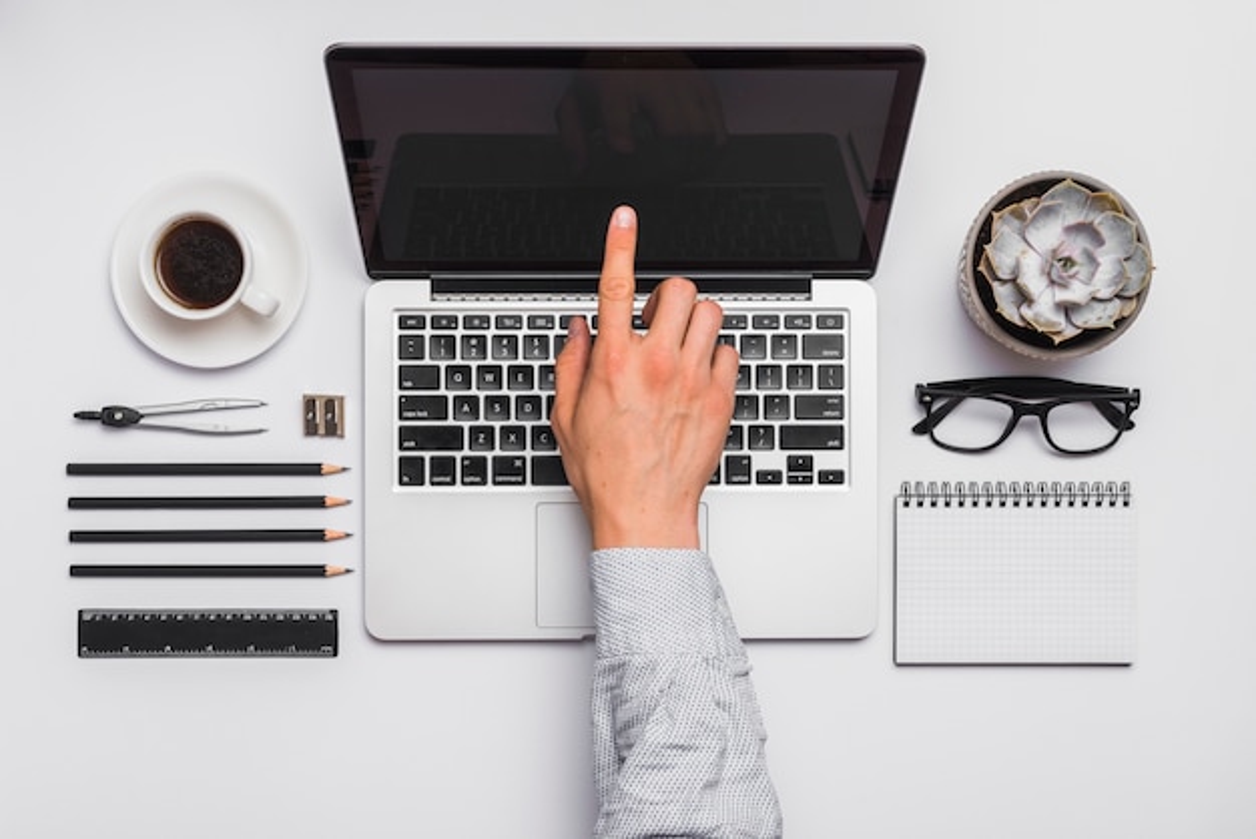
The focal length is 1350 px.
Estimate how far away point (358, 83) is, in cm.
73.3
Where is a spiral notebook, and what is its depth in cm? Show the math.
Location: (1016, 575)
Opposite edges: (895, 575), (1136, 573)
Size in pixels = sqrt((1136 - 895)**2 + (575 - 573)**2) = 241 px
True size ~ 14.9 cm
Distance from the camera = focal length * true size / size in pixels = 1350 * 14.9 / 241 = 83.5 cm
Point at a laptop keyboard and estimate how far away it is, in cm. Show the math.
Location: (514, 398)
Opposite edges: (398, 398), (847, 398)
Size in pixels = 847 - 398 = 449 px
True size ~ 27.1 cm
Distance from the camera = focal length * true size / size in pixels = 1350 * 27.1 / 449 = 81.5 cm
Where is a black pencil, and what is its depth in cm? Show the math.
Location: (209, 571)
Opposite edges: (71, 571), (352, 571)
Size in pixels = 352 - 71 = 281 px
True size ~ 17.3 cm
Distance from the camera = focal length * true size / size in pixels = 1350 * 17.3 / 281 = 83.1 cm
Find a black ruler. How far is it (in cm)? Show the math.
Location: (207, 633)
Opposite edges: (79, 633), (338, 633)
Size in pixels = 338 - 79 = 259 px
True size ~ 16.0 cm
Distance from the camera = focal length * true size / size in pixels = 1350 * 16.0 / 259 = 83.4 cm
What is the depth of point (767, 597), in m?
0.82
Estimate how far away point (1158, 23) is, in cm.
84.0
